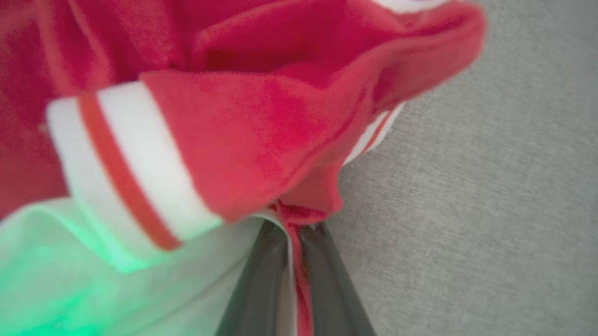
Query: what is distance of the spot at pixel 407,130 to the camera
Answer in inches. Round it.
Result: Roughly 4in from the viewpoint.
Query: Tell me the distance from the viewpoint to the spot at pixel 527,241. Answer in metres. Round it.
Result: Somewhere near 0.10m.
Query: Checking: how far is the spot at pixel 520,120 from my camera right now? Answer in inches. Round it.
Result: Roughly 4in from the viewpoint.
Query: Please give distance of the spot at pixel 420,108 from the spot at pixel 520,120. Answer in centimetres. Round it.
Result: approx 5cm
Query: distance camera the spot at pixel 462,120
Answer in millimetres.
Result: Its depth is about 98mm.
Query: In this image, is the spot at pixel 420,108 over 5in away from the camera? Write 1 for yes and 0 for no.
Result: 0
